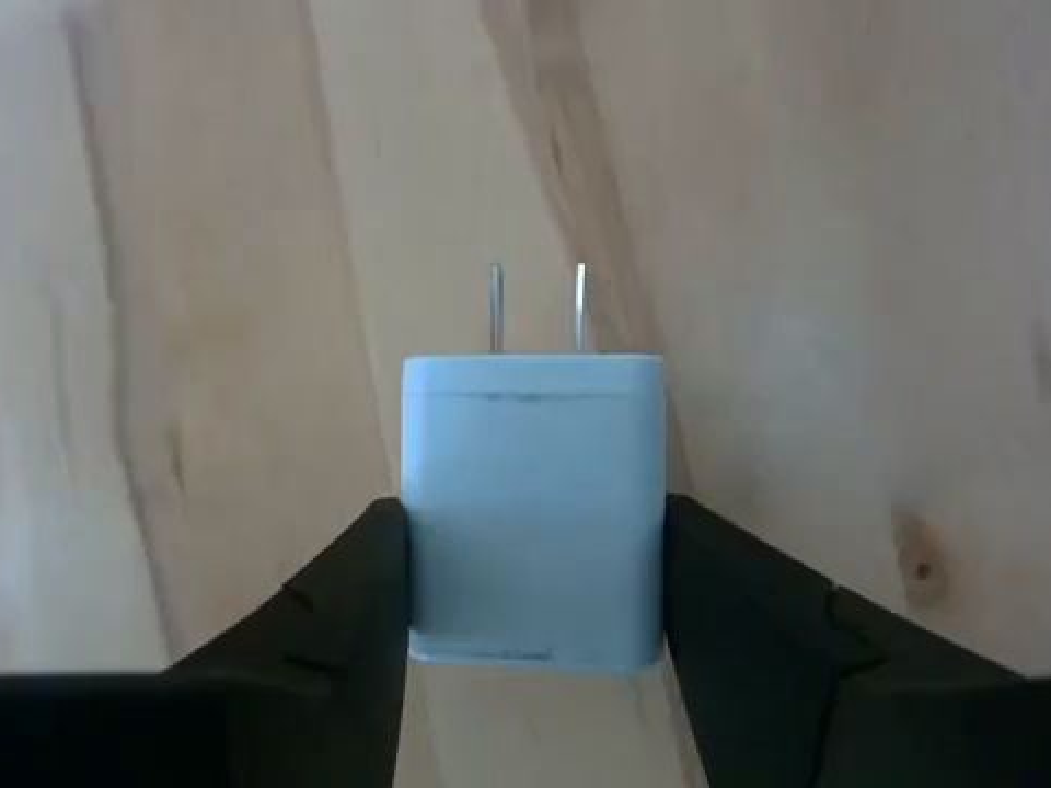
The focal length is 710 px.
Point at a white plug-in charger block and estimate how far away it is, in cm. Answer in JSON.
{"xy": [530, 427], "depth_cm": 9.7}
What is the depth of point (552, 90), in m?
0.141
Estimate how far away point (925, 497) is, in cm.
12.3
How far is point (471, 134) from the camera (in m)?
0.143
